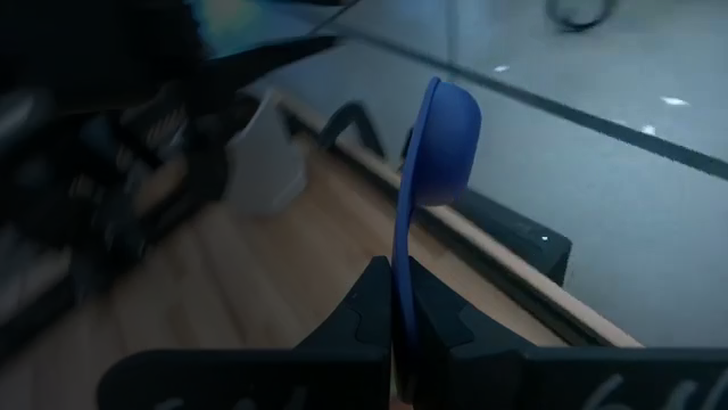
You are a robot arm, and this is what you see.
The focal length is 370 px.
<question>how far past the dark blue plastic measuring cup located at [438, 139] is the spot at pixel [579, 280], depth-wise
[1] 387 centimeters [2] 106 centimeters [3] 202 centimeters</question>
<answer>[2]</answer>
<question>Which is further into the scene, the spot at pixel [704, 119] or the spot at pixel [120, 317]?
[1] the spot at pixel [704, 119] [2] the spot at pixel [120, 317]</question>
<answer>[1]</answer>
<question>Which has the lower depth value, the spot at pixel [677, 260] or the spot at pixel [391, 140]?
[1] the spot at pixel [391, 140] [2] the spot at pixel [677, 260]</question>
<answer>[2]</answer>
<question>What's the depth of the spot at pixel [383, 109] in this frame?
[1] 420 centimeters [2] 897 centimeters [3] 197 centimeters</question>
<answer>[3]</answer>
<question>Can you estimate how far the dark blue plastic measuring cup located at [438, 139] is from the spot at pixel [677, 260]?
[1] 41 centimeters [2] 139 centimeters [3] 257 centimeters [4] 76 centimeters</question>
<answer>[2]</answer>
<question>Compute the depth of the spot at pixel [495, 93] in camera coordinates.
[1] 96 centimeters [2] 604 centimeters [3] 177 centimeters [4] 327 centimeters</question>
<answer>[3]</answer>
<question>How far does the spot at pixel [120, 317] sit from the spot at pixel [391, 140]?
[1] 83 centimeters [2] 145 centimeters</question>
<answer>[2]</answer>
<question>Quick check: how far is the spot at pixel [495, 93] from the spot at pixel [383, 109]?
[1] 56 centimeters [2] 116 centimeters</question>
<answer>[1]</answer>
